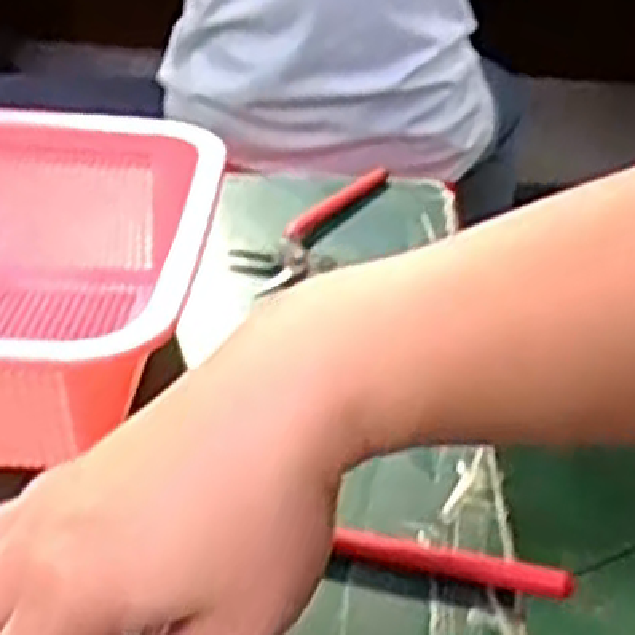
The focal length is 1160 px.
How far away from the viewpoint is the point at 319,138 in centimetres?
119.2

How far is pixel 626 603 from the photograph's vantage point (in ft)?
4.433

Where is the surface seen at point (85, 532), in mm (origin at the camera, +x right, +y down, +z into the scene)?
(-53, 49, 278)

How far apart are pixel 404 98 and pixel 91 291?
0.653m

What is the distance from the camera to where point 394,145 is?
3.898 ft

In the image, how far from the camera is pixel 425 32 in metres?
1.142

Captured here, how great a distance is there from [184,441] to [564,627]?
1.156m

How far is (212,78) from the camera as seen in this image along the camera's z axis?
1166mm

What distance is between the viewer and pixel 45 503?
0.997 feet

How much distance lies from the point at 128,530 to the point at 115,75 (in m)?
1.750

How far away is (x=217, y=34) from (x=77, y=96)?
769 mm

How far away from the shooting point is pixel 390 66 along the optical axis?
3.632 feet

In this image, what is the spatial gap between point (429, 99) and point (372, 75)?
0.066 meters

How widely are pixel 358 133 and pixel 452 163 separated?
4.94 inches

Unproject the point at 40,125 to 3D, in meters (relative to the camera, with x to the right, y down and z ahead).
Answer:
(-0.127, -0.089, 0.532)

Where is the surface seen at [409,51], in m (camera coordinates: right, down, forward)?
(0.088, -0.255, 1.090)

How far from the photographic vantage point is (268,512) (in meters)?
0.280

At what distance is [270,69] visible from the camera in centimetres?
114.3
